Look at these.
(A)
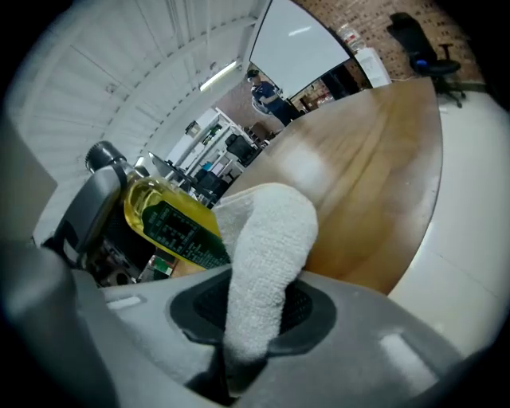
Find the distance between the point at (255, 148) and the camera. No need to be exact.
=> 2.7 meters.
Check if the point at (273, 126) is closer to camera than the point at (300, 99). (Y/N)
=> N.
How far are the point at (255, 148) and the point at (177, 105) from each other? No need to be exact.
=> 2.4 meters.
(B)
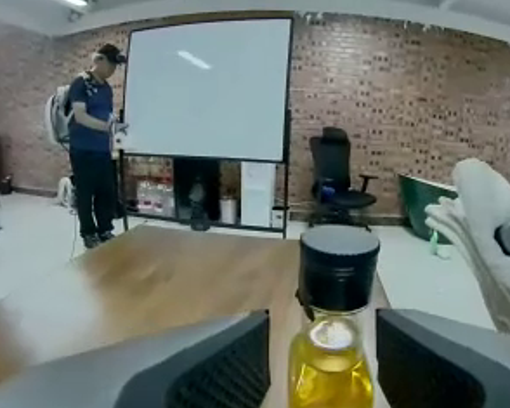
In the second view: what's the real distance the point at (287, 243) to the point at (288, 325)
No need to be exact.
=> 0.3 meters.
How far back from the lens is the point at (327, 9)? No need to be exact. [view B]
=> 2.5 meters.
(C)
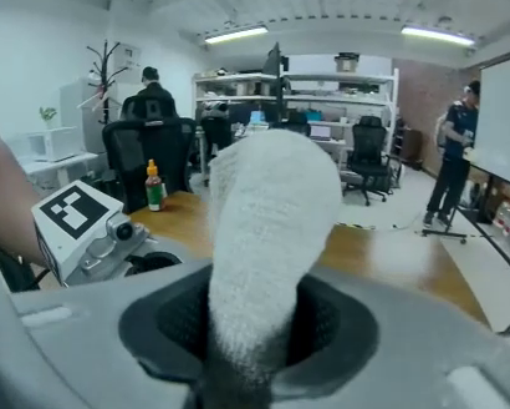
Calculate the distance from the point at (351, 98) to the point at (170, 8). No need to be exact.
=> 3.2 meters.
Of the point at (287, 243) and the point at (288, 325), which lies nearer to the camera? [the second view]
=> The point at (288, 325).
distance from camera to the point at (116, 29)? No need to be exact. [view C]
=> 1.5 meters.
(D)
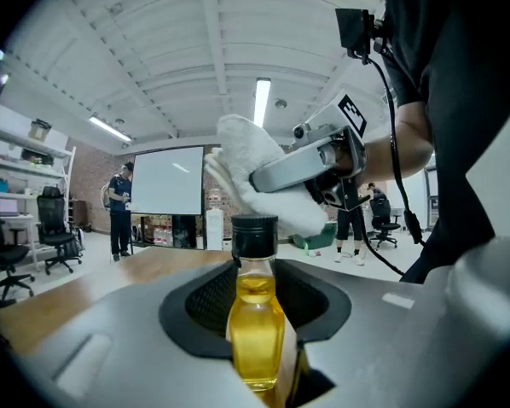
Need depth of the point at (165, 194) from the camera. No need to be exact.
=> 1.5 meters.
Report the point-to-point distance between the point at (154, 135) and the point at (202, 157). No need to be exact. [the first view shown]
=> 1.5 meters.
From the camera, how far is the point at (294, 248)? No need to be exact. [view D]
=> 2.7 meters.
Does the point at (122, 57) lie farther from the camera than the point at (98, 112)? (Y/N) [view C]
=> Y.
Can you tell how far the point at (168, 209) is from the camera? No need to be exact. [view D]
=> 1.5 meters.
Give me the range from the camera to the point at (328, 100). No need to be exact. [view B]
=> 2.7 meters.
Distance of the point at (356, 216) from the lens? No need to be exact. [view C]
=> 2.1 meters.
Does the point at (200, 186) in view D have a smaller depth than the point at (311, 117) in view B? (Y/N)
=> Y.
